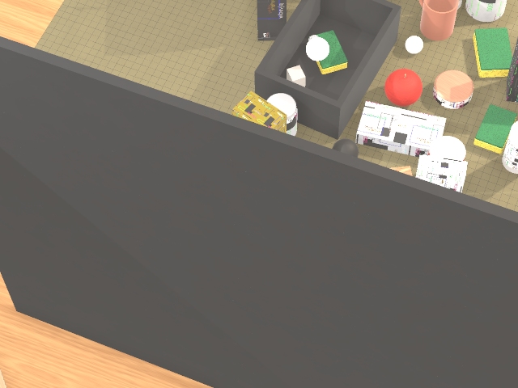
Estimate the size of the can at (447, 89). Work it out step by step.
Actual span ≈ 8.5 cm
Edges: (433, 89), (473, 89)
Span in pixels = 473 - 433 = 40 px
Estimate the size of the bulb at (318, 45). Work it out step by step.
Actual span ≈ 5.0 cm
Edges: (312, 59), (322, 38)
Span in pixels = sqrt((322 - 312)^2 + (59 - 38)^2) = 23 px
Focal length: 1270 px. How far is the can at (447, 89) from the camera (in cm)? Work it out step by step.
Distance = focal length * actual span / span in pixels = 1270 * 8.5 / 40 = 269.9 cm
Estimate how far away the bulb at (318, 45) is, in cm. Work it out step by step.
Distance = focal length * actual span / span in pixels = 1270 * 5.0 / 23 = 276.1 cm
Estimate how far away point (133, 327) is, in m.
3.07
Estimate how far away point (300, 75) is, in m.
2.74
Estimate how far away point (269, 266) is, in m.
2.49
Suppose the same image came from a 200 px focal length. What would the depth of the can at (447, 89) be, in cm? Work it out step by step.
Distance = focal length * actual span / span in pixels = 200 * 8.5 / 40 = 42.5 cm
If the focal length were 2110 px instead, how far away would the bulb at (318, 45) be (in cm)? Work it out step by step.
Distance = focal length * actual span / span in pixels = 2110 * 5.0 / 23 = 458.7 cm
